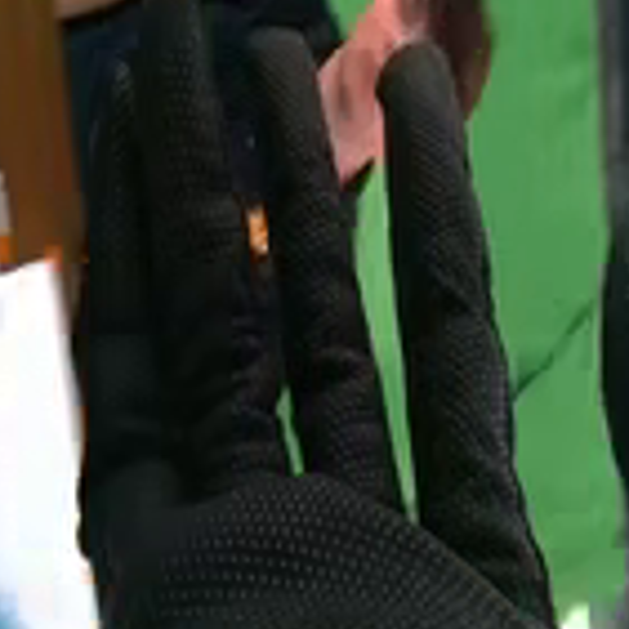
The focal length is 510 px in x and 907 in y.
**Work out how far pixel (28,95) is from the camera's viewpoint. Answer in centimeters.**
The range from the camera to pixel (28,95) is 39 centimeters.

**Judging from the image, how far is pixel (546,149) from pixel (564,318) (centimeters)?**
The distance of pixel (546,149) from pixel (564,318) is about 29 centimeters.

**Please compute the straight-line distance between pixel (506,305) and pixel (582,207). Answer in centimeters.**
Measured point to point, pixel (506,305) and pixel (582,207) are 29 centimeters apart.

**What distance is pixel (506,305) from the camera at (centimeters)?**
The z-distance from the camera to pixel (506,305) is 148 centimeters.

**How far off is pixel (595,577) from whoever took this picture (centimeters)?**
Measured from the camera, pixel (595,577) is 149 centimeters away.

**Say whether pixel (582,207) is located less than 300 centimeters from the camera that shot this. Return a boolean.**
true

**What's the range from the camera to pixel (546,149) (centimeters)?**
The camera sees pixel (546,149) at a depth of 149 centimeters.

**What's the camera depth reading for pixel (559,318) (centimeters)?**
The distance between the lens and pixel (559,318) is 149 centimeters.

